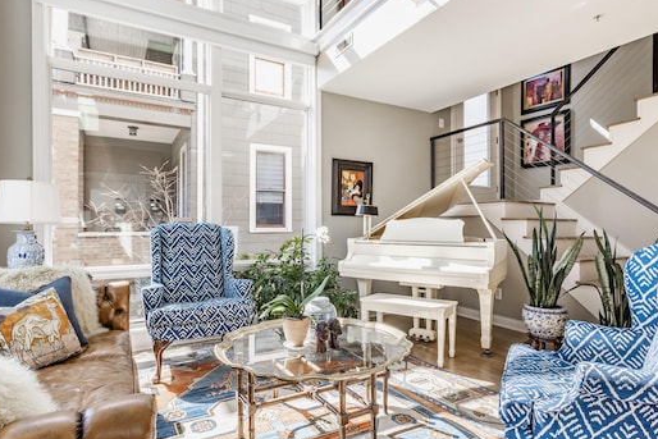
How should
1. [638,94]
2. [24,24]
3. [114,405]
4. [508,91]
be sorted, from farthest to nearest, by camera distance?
1. [508,91]
2. [638,94]
3. [24,24]
4. [114,405]

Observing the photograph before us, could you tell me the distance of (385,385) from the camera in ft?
7.53

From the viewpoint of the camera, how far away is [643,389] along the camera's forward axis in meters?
1.19

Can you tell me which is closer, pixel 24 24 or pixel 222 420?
pixel 222 420

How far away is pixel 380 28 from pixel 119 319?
3079 millimetres

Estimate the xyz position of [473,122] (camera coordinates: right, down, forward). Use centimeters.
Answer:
(214, -144, 574)

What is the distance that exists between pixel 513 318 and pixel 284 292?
2.53 meters

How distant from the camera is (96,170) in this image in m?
3.73

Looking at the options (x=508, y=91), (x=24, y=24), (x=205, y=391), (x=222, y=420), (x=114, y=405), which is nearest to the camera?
(x=114, y=405)

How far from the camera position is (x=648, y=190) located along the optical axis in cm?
360

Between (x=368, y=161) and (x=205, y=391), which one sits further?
(x=368, y=161)

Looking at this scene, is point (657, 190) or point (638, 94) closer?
point (657, 190)

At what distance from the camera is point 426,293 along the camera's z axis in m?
3.87

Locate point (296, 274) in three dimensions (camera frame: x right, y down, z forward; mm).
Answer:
(-318, 556, 4008)

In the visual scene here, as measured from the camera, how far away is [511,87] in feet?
18.2

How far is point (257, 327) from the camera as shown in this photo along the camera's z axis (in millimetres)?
2474

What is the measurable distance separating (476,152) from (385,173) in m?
1.50

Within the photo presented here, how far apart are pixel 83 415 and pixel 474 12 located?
322cm

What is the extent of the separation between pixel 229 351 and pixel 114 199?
2.38 metres

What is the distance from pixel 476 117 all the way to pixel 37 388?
5837 millimetres

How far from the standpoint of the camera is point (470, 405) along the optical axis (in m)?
2.37

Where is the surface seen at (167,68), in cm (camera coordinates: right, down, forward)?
(-157, -147, 399)

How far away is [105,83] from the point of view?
3.74 m
